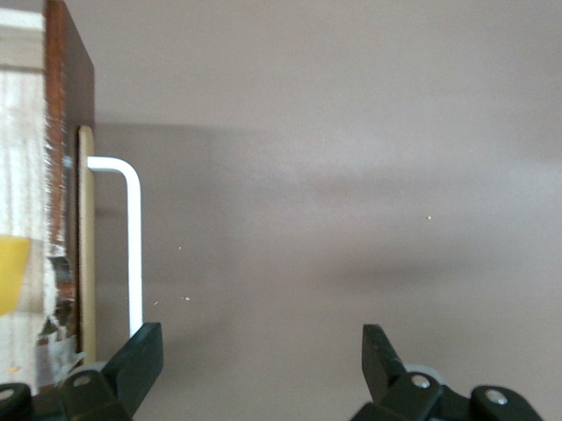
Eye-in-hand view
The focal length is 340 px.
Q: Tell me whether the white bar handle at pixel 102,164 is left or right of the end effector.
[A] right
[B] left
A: [B]
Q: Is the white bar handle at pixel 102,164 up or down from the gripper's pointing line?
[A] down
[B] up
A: [B]
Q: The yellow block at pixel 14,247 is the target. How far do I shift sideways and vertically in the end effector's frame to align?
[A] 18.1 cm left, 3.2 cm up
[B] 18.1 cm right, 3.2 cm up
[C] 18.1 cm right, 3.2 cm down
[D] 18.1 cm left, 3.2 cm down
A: [A]
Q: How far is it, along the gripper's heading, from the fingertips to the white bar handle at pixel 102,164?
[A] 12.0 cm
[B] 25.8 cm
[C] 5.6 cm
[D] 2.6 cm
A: [C]
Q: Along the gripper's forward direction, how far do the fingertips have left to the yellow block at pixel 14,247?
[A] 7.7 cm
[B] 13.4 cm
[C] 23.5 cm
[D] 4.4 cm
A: [A]
